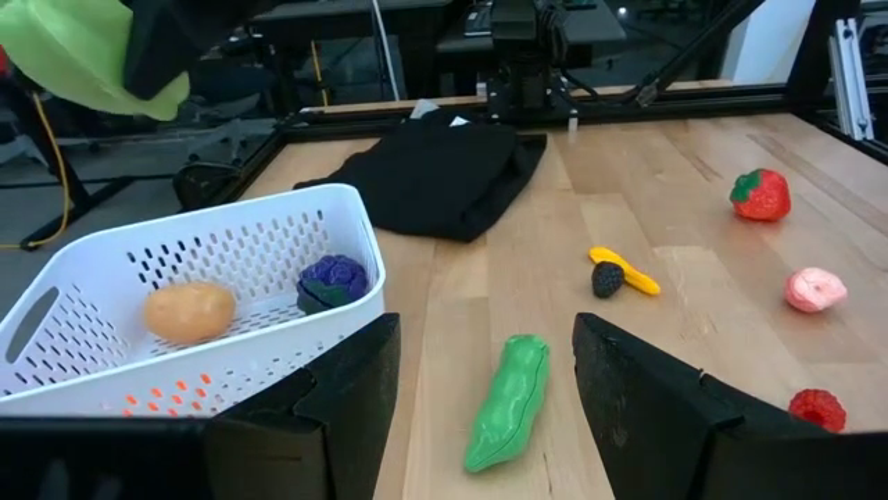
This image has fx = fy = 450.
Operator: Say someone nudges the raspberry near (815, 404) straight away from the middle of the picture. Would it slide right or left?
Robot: right
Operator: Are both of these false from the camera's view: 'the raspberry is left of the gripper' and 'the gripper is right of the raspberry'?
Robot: yes
